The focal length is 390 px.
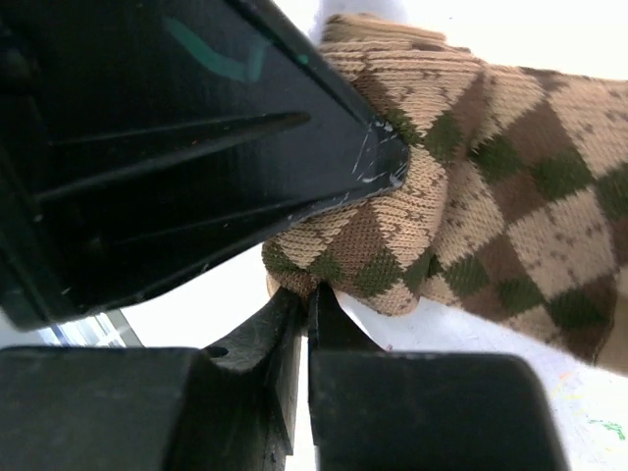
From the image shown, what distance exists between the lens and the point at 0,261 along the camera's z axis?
5.3 centimetres

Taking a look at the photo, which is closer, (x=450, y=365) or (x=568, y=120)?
(x=450, y=365)

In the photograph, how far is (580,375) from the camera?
0.128 m

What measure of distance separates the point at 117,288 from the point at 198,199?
0.85 inches

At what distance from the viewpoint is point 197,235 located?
0.251 feet

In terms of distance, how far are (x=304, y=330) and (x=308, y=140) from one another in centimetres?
4.2

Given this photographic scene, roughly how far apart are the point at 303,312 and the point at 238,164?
5.2 cm

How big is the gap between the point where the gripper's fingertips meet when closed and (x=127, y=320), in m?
0.158

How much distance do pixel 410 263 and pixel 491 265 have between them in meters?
0.026

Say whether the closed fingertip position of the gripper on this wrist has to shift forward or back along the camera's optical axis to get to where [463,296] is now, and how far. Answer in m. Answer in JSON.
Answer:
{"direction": "back", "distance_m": 0.029}

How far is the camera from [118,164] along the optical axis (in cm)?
5.9

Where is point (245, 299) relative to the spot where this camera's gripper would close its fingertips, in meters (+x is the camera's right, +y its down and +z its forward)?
(-0.032, 0.014, 0.040)

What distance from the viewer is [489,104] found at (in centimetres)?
10.3

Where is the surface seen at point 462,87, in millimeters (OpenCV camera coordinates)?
(35, -36, 95)

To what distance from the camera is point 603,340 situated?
102mm

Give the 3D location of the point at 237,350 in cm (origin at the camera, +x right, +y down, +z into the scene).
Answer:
(-1.6, 2.3, 7.4)

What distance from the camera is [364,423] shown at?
0.030m

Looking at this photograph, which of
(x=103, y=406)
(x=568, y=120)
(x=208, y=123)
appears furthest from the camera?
(x=568, y=120)

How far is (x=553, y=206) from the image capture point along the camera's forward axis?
101 mm

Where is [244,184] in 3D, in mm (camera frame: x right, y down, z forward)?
(-16, -10, 78)

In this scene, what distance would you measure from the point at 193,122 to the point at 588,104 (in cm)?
9.3

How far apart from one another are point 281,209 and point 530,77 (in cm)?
7.4

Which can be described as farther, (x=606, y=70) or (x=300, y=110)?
(x=606, y=70)

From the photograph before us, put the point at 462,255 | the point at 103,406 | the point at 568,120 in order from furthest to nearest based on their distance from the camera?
the point at 462,255, the point at 568,120, the point at 103,406

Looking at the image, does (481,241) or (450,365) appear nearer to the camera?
(450,365)

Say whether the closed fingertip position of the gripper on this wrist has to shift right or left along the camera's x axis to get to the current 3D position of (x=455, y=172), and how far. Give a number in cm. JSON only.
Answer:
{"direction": "right", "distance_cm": 4.3}

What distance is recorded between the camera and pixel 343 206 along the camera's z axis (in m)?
0.106
